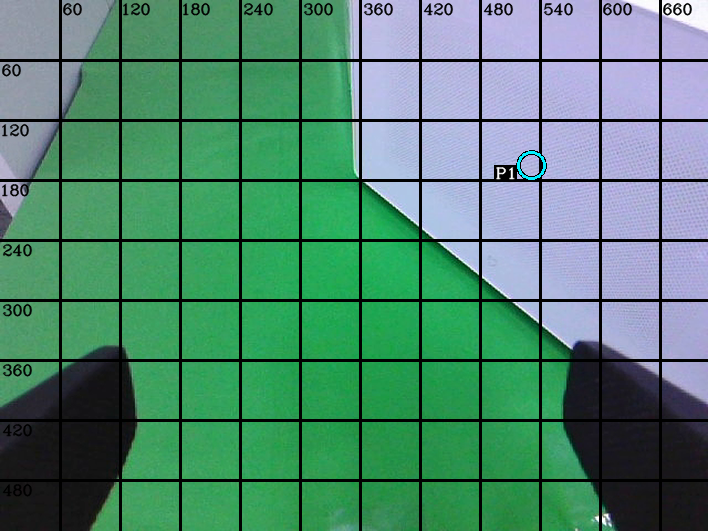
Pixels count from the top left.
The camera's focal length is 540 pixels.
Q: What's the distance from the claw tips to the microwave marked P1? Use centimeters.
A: 26.6 cm
